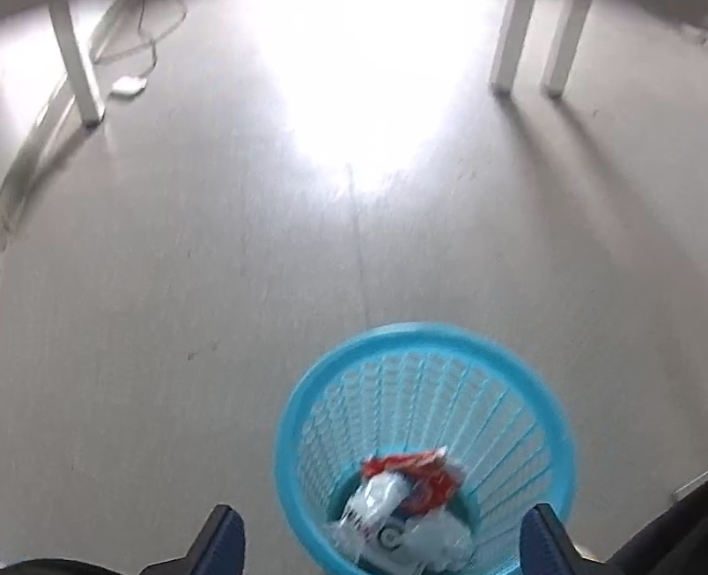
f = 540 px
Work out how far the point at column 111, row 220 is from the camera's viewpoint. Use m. 0.976
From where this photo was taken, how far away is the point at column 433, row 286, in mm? 881
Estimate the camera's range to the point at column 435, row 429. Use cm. 63.2
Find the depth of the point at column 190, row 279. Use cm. 88.2
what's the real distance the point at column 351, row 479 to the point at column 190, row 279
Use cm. 43.8
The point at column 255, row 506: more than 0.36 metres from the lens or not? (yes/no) Yes
